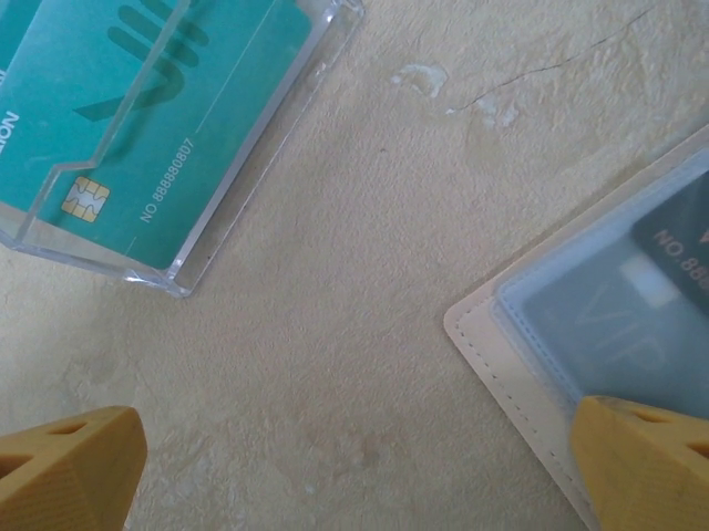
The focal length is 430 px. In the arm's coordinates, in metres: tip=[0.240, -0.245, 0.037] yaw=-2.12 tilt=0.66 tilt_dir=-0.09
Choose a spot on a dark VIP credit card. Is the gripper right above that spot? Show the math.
Dark VIP credit card: at (670, 235)
Going straight down, the gripper lands at: (381, 401)
Gap right in the picture ≈ 0.066 m
Gap up in the picture ≈ 0.039 m
Picture right, in the arm's axes = (cos(yaw), sin(yaw)) = (cos(-2.12), sin(-2.12)) = (-0.522, -0.853)
Picture up, in the arm's axes = (-sin(yaw), cos(yaw)) = (0.853, -0.522)
Move = gap right × picture right + gap up × picture up = 0.066 × (-0.522, -0.853) + 0.039 × (0.853, -0.522) = (-0.001, -0.077) m
New position = tip + move = (0.240, -0.245) + (-0.001, -0.077) = (0.239, -0.322) m
Distance to move = √((-0.001)² + (-0.077)²) = 0.077 m
Lined up (within 0.02 m)? 0.077 ≥ 0.02, so no
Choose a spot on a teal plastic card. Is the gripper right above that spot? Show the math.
Teal plastic card: at (139, 205)
Going straight down, the gripper lands at: (381, 401)
Gap right in the picture ≈ -0.064 m
Gap up in the picture ≈ 0.053 m
Picture right, in the arm's axes = (cos(yaw), sin(yaw)) = (cos(-2.12), sin(-2.12)) = (-0.522, -0.853)
Picture up, in the arm's axes = (-sin(yaw), cos(yaw)) = (0.853, -0.522)
Move = gap right × picture right + gap up × picture up = -0.064 × (-0.522, -0.853) + 0.053 × (0.853, -0.522) = (0.079, 0.027) m
New position = tip + move = (0.240, -0.245) + (0.079, 0.027) = (0.319, -0.218) m
Distance to move = √(0.079² + 0.027²) = 0.083 m
Lined up (within 0.02 m)? 0.083 ≥ 0.02, so no
